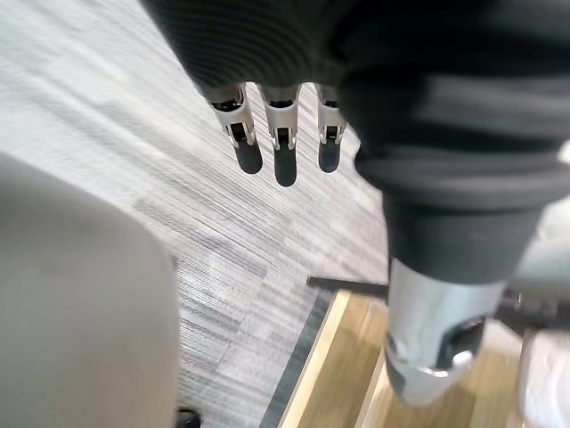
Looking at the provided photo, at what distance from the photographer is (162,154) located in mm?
533

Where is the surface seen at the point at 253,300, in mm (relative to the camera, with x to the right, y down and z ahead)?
(-86, 171, 580)

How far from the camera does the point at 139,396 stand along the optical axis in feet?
0.427

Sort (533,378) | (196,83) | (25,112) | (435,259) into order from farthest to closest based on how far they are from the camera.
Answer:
1. (25,112)
2. (533,378)
3. (196,83)
4. (435,259)

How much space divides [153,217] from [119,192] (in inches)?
2.79

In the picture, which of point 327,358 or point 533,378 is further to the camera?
point 327,358

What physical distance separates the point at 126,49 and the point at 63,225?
0.592 m

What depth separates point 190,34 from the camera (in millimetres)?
66

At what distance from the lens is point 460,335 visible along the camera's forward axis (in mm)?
67

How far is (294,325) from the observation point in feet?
2.024

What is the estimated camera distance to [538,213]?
0.053 metres

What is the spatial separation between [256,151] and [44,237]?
3.92 inches

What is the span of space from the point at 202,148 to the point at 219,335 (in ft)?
1.273

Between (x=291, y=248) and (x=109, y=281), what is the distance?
1.787 feet

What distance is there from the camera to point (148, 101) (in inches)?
20.89

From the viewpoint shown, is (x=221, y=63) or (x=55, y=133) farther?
(x=55, y=133)

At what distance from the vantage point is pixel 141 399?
0.429 ft

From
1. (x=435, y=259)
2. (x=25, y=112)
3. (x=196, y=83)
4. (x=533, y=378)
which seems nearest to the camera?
(x=435, y=259)

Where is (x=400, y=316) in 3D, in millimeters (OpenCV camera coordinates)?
(29, 26, 73)

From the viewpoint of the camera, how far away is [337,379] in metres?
0.525

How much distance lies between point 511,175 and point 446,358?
4.9 centimetres

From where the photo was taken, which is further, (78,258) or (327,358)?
(327,358)

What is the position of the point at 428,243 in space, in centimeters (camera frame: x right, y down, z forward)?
(3.0, 0.5, 6.0)
